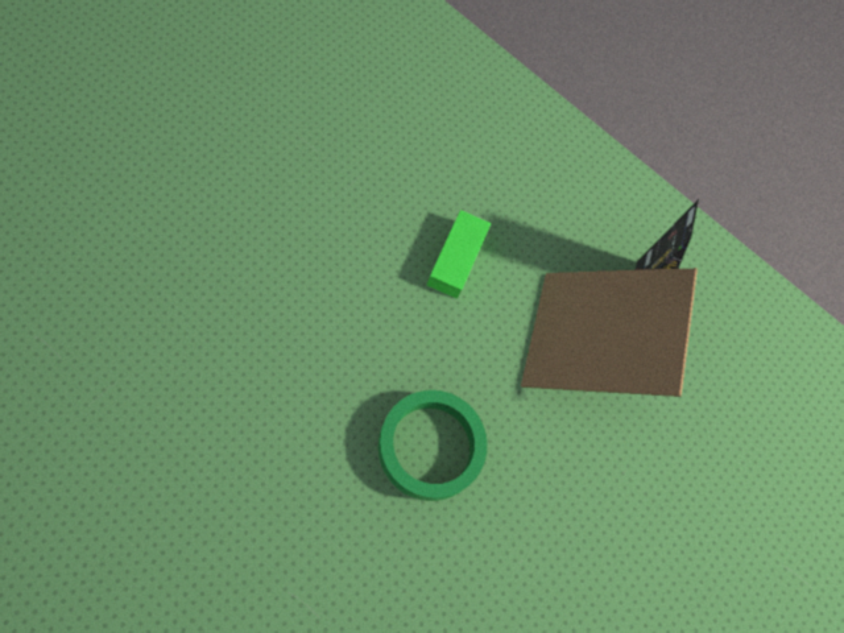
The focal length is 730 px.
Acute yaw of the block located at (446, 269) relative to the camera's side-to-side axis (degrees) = 68
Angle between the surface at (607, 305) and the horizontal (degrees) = 39
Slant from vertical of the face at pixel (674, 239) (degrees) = 0
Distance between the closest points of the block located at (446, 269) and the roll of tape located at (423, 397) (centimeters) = 11
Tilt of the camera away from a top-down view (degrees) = 23
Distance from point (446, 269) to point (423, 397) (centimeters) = 14
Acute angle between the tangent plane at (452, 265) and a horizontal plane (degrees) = 0
